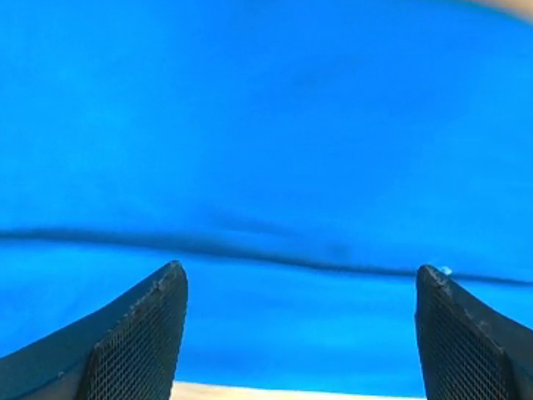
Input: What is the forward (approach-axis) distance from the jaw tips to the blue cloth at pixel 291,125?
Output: 4.2 in
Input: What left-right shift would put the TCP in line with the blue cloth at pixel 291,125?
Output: 0.2 in left
